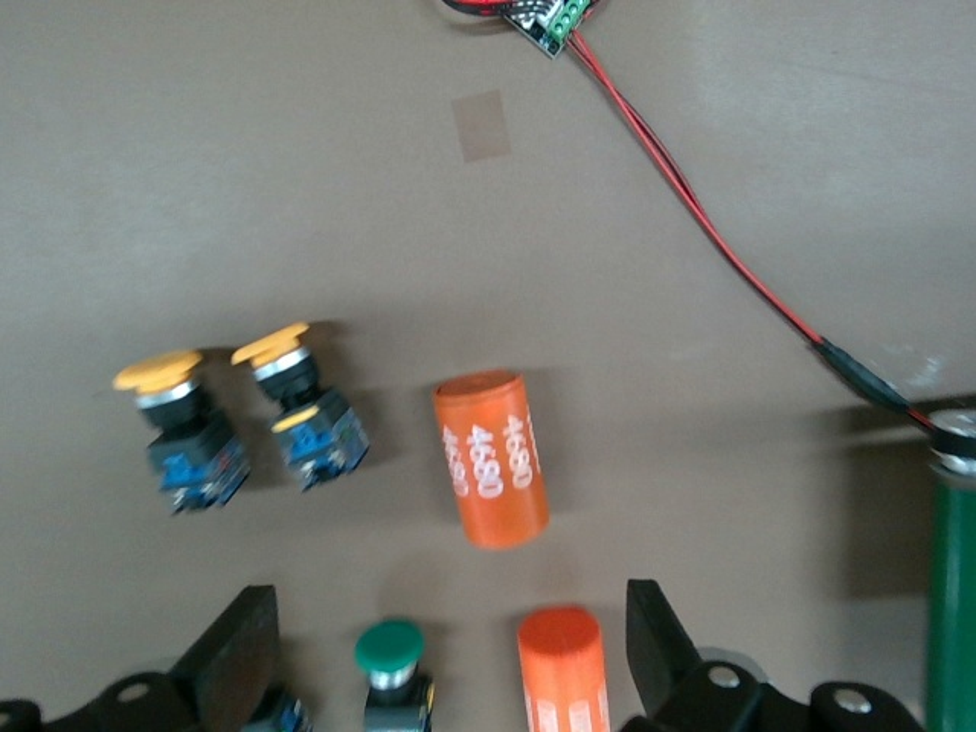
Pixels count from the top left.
How should I move — left/right, up/down — so the gripper aims at the green-capped button located at x=391, y=656? Tell me briefly.
Answer:
Shift 0.046 meters left and 0.107 meters down.
How should I move — left/right, up/down — so the gripper aims at the orange cylinder located at x=566, y=668? Tell me briefly.
Answer:
Shift 0.048 meters right and 0.103 meters down.
How far is the orange cylinder located at x=566, y=668 beyond where the jaws currently end, along the gripper axis? Tell me briefly.
Answer:
Still 0.132 meters.
